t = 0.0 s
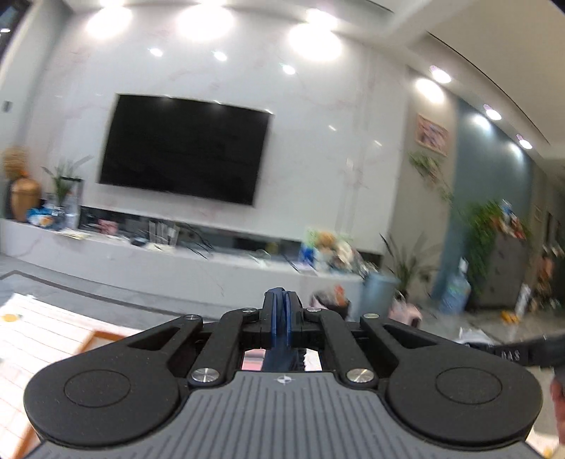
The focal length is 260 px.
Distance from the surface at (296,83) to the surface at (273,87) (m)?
About 0.19 m.
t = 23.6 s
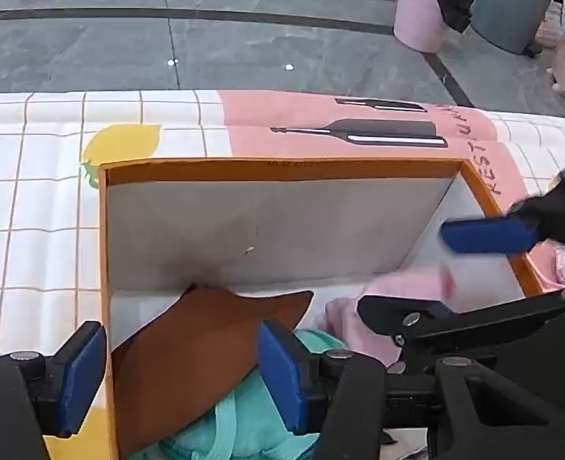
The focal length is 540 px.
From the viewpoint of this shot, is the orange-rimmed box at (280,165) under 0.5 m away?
Yes.
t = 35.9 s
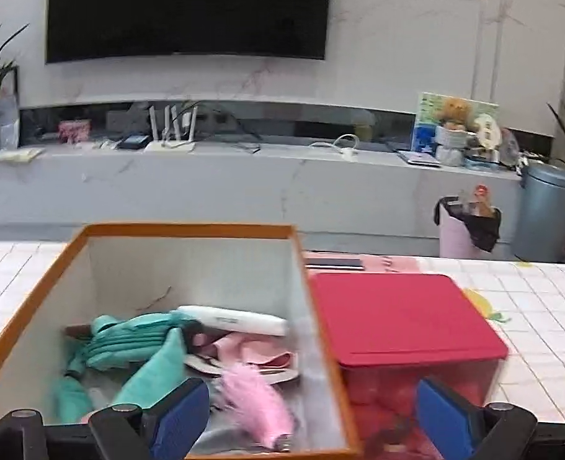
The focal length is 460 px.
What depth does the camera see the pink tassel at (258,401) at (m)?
About 0.32 m.
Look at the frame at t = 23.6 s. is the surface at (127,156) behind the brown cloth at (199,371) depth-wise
Yes.
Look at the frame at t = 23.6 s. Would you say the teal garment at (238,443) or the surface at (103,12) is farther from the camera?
The surface at (103,12).
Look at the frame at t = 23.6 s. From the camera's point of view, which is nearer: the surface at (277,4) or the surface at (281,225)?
The surface at (281,225).
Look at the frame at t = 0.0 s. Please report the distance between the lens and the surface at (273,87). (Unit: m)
About 1.80 m.
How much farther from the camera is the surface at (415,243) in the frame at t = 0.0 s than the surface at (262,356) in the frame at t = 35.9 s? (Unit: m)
1.88 m.
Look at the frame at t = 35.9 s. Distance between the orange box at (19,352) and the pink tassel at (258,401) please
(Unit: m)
About 0.18 m.
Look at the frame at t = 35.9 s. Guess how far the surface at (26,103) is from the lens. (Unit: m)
About 1.93 m.
